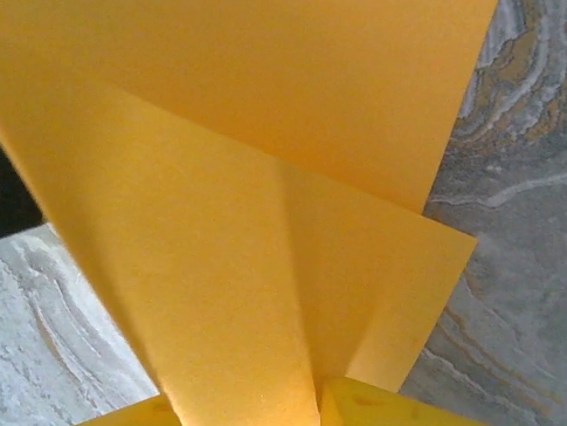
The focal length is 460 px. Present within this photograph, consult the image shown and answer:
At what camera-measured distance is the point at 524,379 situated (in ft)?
0.311

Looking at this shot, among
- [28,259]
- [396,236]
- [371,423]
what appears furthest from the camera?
[28,259]

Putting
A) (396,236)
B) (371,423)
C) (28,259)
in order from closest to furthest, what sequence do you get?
(371,423)
(396,236)
(28,259)

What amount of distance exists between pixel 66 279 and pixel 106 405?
0.036 meters

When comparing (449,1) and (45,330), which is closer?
(449,1)

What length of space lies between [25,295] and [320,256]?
88mm

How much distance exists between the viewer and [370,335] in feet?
0.309

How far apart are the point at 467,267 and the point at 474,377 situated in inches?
0.95

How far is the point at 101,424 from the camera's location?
0.070 metres

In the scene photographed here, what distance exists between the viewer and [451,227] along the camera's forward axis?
9.4 cm

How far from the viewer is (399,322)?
96 millimetres

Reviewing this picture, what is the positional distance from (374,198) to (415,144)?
1.5 centimetres

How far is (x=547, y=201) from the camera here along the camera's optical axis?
0.091 m

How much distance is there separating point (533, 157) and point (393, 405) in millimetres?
54

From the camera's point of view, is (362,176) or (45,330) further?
(45,330)

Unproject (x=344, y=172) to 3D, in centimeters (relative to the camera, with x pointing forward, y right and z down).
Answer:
(9.3, 1.2, -0.8)

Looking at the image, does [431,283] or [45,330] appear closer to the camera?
[431,283]

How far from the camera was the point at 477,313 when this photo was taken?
0.096m

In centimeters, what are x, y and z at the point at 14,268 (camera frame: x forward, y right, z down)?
(12.3, -7.5, 1.5)

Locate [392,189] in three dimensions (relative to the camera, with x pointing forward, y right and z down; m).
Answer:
(0.095, 0.022, -0.005)

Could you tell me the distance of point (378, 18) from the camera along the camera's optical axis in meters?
0.090

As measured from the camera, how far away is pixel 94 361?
12.0 cm

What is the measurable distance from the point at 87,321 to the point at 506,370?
0.102 meters
